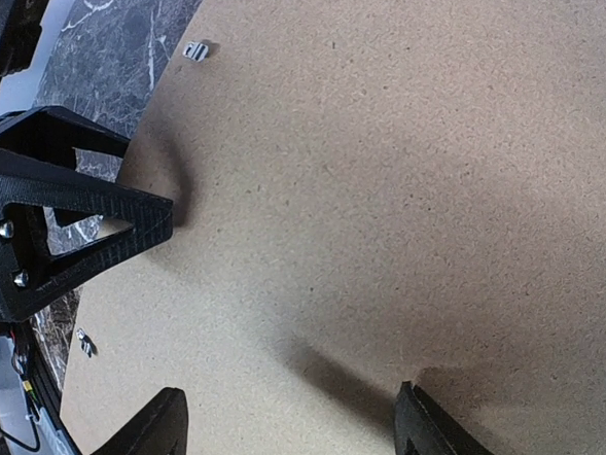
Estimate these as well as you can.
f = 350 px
What distance separates pixel 285,405 from the camera (inches)?

Approximately 4.7 inches.

ok so pixel 282,278 and pixel 162,253, which one is further away from the camera in this shot

Pixel 162,253.

Estimate the camera's range to pixel 16,389. Give it in inches.

Approximately 15.7 inches.

